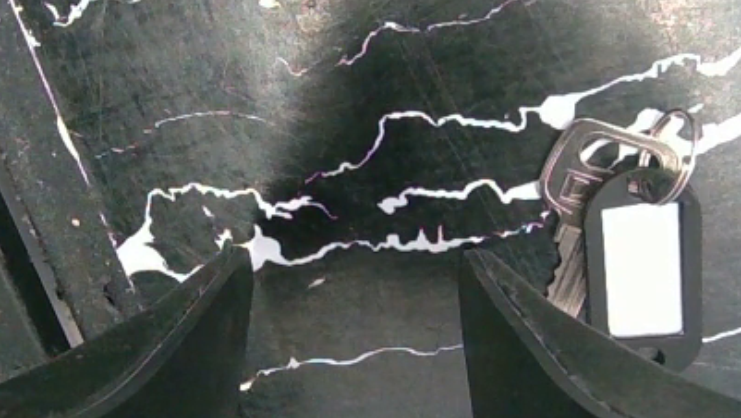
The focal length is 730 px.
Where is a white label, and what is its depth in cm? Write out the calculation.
Pixel: (642, 235)
Opposite edges: (606, 272), (680, 269)
Apparent span = sqrt((680 - 606)^2 + (272 - 269)^2) = 74 px
Real span: about 1.4 cm
Depth = focal length * real span / apparent span = 730 * 1.4 / 74 = 13.8 cm
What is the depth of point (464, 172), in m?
0.15
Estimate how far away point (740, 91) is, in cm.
13.2
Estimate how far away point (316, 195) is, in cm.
15.3
